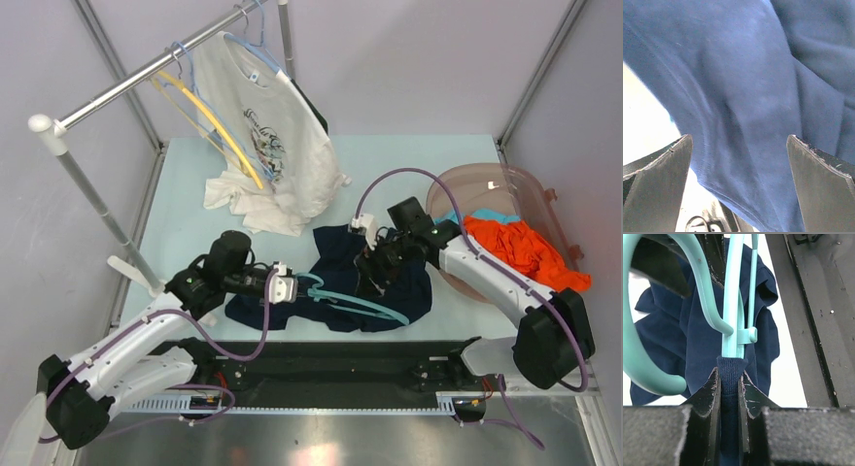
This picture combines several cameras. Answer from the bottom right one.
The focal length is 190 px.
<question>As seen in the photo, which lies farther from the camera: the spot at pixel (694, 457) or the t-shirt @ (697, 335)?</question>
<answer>the t-shirt @ (697, 335)</answer>
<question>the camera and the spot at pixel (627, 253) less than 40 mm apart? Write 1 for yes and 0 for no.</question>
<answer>0</answer>
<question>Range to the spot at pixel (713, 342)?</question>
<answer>around 280 mm</answer>
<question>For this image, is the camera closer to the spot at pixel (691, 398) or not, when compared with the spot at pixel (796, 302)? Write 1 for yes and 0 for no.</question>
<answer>1</answer>
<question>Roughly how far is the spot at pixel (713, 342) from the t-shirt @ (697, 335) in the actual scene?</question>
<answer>around 27 mm</answer>
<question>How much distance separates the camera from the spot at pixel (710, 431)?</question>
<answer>around 62 mm</answer>
